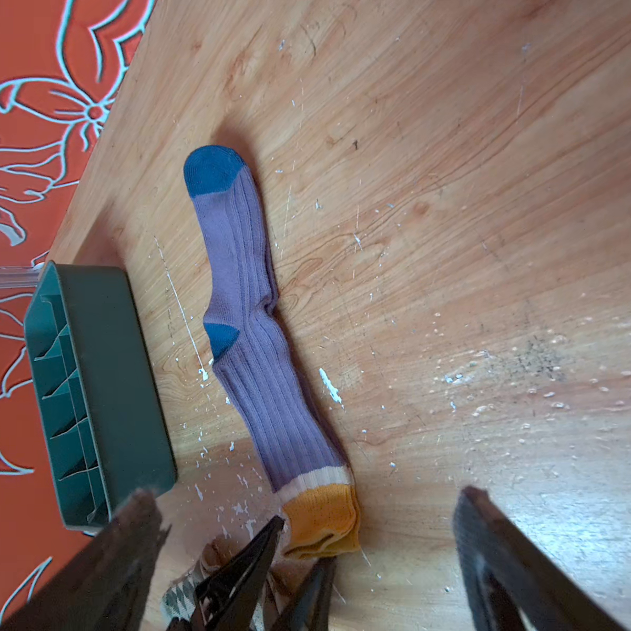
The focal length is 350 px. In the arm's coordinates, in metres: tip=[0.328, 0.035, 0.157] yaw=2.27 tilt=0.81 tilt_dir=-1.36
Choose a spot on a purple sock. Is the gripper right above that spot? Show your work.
Purple sock: at (252, 338)
Where the gripper would land: (476, 378)
Offset right in the picture ~ -0.181 m
Offset up in the picture ~ -0.001 m
Picture right, in the arm's axes = (cos(yaw), sin(yaw)) = (cos(2.27), sin(2.27)) = (-0.644, 0.765)
Picture up, in the arm's axes = (-sin(yaw), cos(yaw)) = (-0.765, -0.644)
Move = offset right * picture right + offset up * picture up = -0.181 * (-0.644, 0.765) + (-0.001) * (-0.765, -0.644) = (0.117, -0.138) m
Target = tip + move = (0.328, 0.035) + (0.117, -0.138) = (0.445, -0.103) m
Length of the move = sqrt(0.117**2 + (-0.138)**2) = 0.181 m
Lined up (within 0.02 m)? 0.181 >= 0.02, so no
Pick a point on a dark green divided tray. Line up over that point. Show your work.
Dark green divided tray: at (121, 371)
Where the gripper would land: (476, 378)
Offset right in the picture ~ -0.401 m
Offset up in the picture ~ -0.067 m
Picture right, in the arm's axes = (cos(yaw), sin(yaw)) = (cos(2.27), sin(2.27)) = (-0.644, 0.765)
Picture up, in the arm's axes = (-sin(yaw), cos(yaw)) = (-0.765, -0.644)
Move = offset right * picture right + offset up * picture up = -0.401 * (-0.644, 0.765) + (-0.067) * (-0.765, -0.644) = (0.309, -0.264) m
Target = tip + move = (0.328, 0.035) + (0.309, -0.264) = (0.637, -0.229) m
Length of the move = sqrt(0.309**2 + (-0.264)**2) = 0.406 m
Lined up already (within 0.02 m)? 0.406 >= 0.02, so no
